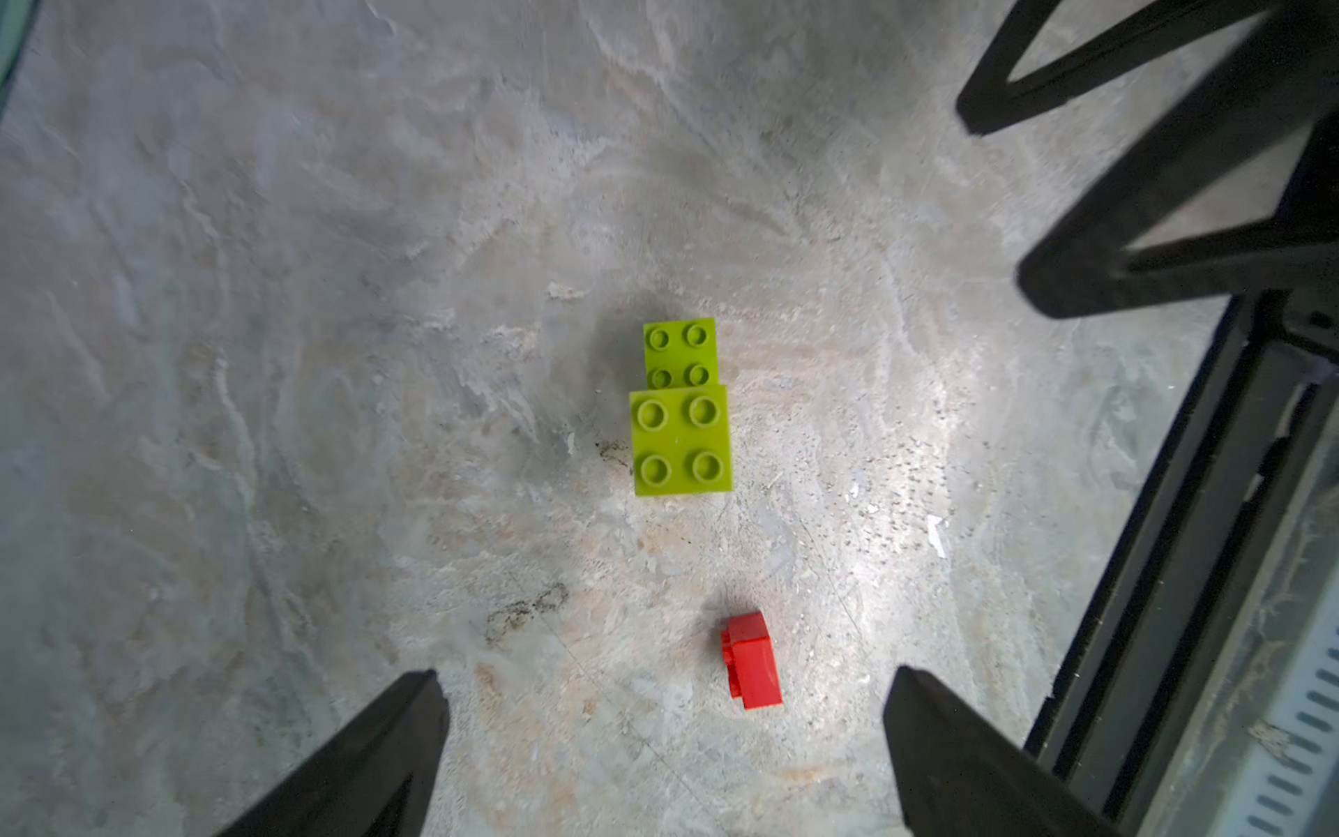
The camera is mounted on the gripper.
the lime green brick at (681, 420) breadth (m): 0.033
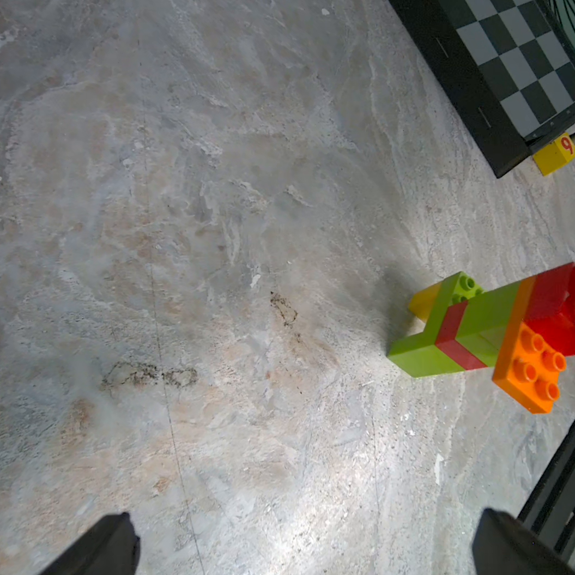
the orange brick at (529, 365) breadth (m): 0.040
